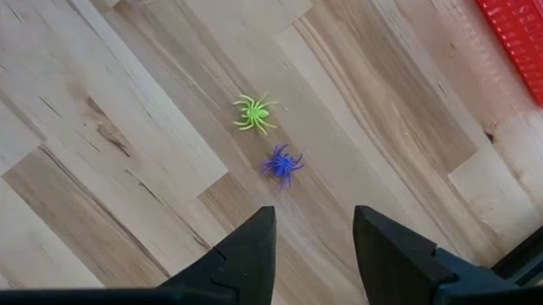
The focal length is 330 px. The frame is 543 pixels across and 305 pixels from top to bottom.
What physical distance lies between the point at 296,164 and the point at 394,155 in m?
0.08

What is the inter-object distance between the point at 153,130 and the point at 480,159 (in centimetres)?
26.0

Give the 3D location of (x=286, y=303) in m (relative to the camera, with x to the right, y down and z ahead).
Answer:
(0.012, 0.123, 0.262)

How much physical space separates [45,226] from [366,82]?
26.8cm

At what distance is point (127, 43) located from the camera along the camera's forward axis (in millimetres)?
247

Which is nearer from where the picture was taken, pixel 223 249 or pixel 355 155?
pixel 223 249

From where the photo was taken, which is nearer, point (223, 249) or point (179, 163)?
point (223, 249)

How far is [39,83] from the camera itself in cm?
24.7

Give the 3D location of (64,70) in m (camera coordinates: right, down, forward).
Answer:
(-0.150, -0.059, 0.247)

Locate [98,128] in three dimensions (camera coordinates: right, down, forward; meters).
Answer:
(-0.127, -0.018, 0.250)

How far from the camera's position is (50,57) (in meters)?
0.25

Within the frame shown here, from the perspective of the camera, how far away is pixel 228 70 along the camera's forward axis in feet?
0.82

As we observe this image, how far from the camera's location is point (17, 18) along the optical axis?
0.800 feet

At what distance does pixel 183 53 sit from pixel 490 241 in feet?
0.95

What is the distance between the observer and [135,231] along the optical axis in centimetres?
25.5

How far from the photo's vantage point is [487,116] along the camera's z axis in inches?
10.12

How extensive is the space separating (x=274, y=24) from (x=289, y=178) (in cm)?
11.7

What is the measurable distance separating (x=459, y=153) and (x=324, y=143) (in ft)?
0.36

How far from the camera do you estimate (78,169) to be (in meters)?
0.25

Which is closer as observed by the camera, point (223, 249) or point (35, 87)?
point (223, 249)

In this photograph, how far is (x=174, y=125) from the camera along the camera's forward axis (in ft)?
0.82
